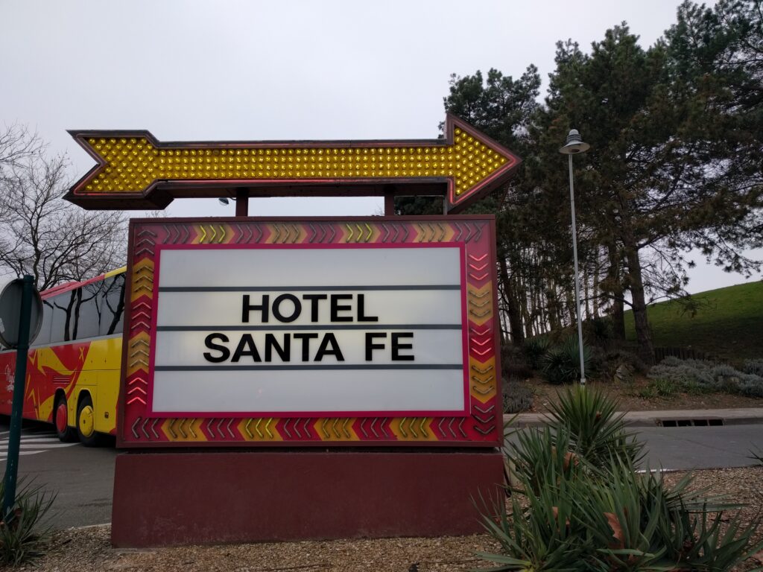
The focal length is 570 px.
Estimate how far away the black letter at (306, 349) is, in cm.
495.7
